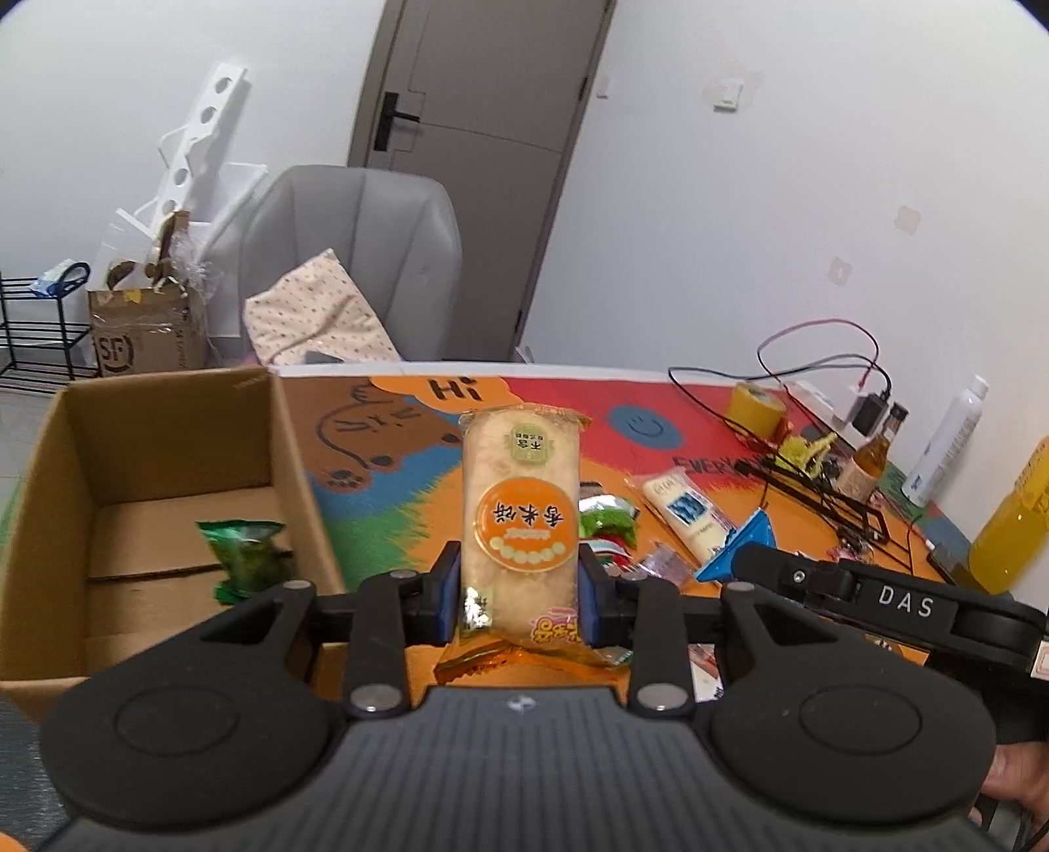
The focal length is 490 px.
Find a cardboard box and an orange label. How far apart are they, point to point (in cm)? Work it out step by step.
Cardboard box: at (111, 566), depth ~ 22.2 cm
Orange label: at (526, 525), depth ~ 13.7 cm
Offset in the image plane ~ 26.8 cm
Depth offset = 22.2 - 13.7 = 8.5 cm
Straight-line distance = sqrt(offset in the image plane**2 + depth offset**2) = sqrt(26.8**2 + 8.5**2) = 28.1 cm
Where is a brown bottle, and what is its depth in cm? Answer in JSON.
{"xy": [857, 480], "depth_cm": 52.2}
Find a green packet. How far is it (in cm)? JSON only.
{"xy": [246, 548], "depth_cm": 23.8}
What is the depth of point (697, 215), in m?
1.213
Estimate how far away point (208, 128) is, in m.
1.166
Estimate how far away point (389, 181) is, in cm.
95.5
